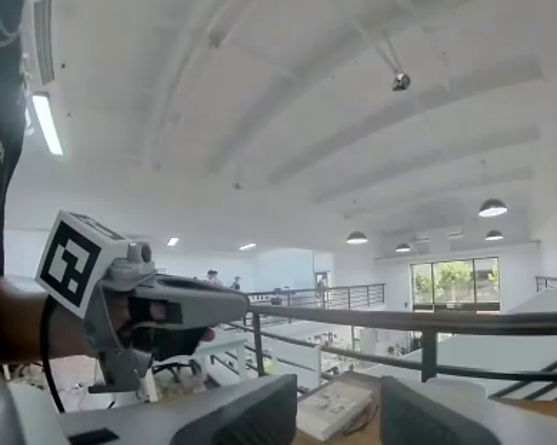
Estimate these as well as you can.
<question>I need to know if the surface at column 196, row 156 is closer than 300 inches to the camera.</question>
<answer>yep</answer>
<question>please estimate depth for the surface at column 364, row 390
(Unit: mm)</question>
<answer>~586 millimeters</answer>
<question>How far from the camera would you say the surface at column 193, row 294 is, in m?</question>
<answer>~0.186 meters</answer>
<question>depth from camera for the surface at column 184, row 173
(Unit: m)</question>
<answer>~4.999 meters</answer>
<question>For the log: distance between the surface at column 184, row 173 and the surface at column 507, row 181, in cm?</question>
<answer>~751.4 centimeters</answer>
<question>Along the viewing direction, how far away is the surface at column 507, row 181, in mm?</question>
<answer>~3377 millimeters</answer>
